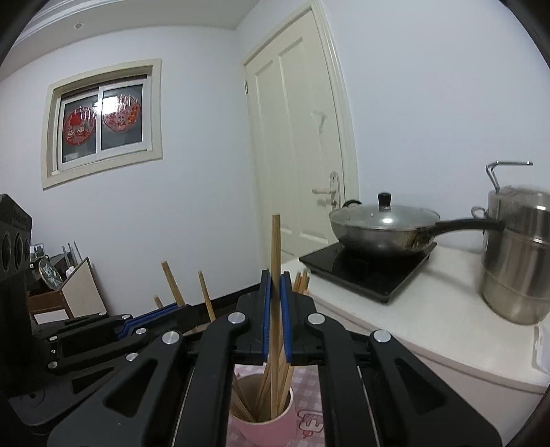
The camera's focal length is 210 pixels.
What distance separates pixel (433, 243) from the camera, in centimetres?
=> Somewhere near 50.4 centimetres.
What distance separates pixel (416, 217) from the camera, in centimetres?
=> Somewhere near 45.7 centimetres.
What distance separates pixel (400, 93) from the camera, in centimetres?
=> Somewhere near 56.6 centimetres.
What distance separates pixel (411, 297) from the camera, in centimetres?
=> Somewhere near 36.5 centimetres.
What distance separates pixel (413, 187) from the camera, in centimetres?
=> Somewhere near 64.0 centimetres.
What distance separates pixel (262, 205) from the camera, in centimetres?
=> Somewhere near 161.9 centimetres.
